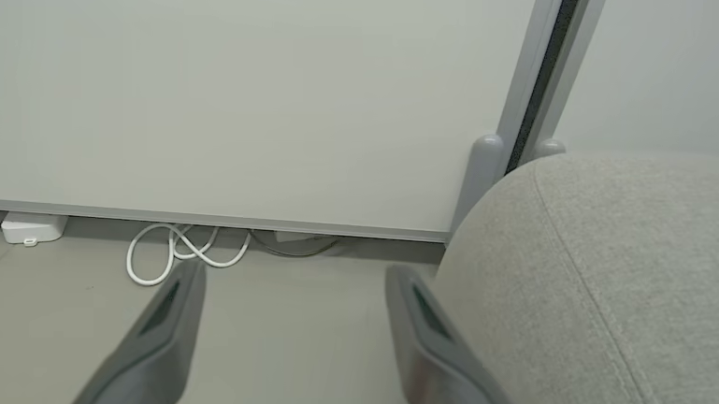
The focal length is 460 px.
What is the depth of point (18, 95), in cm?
62.8
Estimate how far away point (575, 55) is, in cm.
53.5
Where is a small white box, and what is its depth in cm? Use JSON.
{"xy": [33, 224], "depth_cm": 77.6}
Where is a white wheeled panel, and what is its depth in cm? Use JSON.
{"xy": [172, 59], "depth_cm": 58.0}
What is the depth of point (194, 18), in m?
0.55
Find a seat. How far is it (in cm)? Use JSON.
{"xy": [715, 339], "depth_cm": 18.3}
